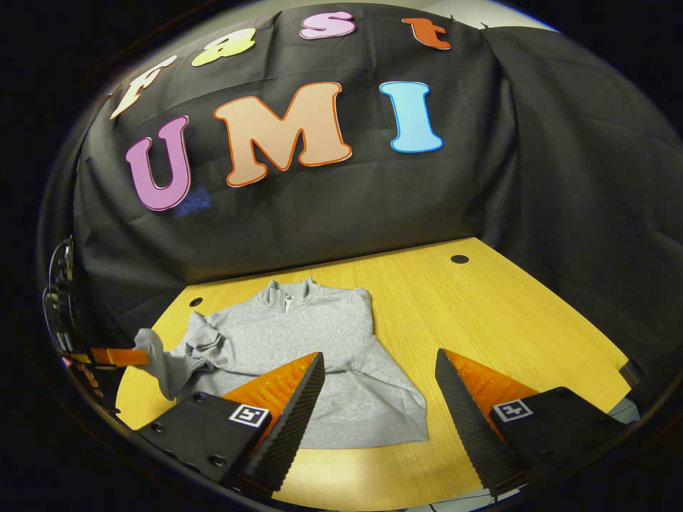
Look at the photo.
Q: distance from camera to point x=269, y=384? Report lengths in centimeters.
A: 10 cm
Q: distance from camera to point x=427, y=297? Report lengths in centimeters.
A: 46 cm
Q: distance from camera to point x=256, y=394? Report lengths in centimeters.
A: 9 cm
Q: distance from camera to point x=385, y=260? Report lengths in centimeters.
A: 66 cm
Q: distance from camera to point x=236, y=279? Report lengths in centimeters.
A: 74 cm
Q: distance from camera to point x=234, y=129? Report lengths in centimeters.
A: 52 cm
